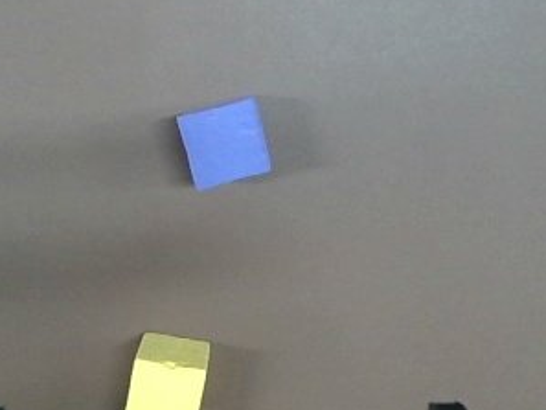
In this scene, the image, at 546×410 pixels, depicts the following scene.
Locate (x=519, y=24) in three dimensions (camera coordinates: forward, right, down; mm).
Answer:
(583, 205, -150)

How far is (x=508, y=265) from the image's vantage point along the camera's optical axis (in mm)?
625

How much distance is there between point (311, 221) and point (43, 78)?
25.6 cm

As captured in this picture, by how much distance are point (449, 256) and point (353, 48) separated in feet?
0.649

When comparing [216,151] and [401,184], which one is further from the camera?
[401,184]

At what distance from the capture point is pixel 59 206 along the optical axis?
60.8 cm

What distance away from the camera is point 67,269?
0.619 meters

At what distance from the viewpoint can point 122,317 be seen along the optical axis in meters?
0.629

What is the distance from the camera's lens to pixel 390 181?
0.609 meters

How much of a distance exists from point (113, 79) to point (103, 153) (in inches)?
2.47

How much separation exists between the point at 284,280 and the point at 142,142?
0.170 m

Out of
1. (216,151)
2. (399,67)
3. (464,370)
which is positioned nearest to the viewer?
(216,151)

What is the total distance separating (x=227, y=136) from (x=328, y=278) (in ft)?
0.542

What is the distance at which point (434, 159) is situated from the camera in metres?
0.605

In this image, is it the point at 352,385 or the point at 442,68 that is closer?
the point at 442,68

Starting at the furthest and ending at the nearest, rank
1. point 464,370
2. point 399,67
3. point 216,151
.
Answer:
point 464,370
point 399,67
point 216,151

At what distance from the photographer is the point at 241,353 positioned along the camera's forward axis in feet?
2.094

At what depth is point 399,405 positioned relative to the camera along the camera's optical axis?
650mm

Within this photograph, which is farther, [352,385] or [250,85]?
[352,385]

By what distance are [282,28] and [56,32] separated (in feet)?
0.615

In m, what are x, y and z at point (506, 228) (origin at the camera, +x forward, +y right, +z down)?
(0.618, 0.202, 0.020)

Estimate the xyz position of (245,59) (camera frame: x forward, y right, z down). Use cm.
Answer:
(58.6, -2.3, -12.1)

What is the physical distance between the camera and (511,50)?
0.587 meters
